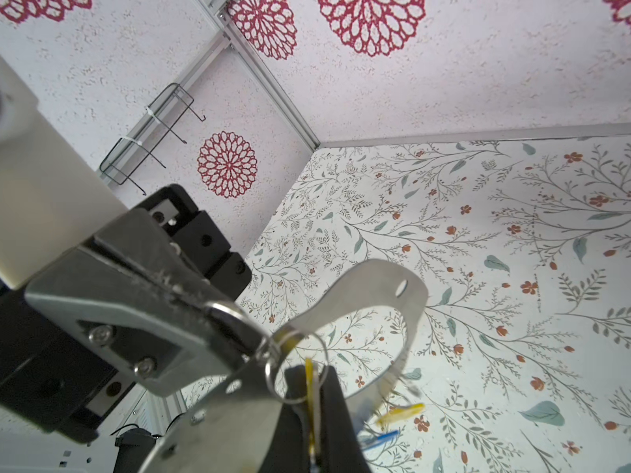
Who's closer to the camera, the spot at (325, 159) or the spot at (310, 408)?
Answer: The spot at (310, 408)
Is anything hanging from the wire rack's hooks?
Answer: No, the hooks look empty.
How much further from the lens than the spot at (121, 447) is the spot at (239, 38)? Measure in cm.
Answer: ~26.7 cm
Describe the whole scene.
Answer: A robot gripper with metal and black parts reaches over a white surface printed with leafy branches and small orange-red flowers. Small yellow and blue objects lie near its fingertips. Pale walls with red lace-like circular designs stand behind, and a wire rack with hooks is mounted on one of them.
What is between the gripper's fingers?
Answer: A thin yellow object appears to be between the dark fingers, though it is blurry.
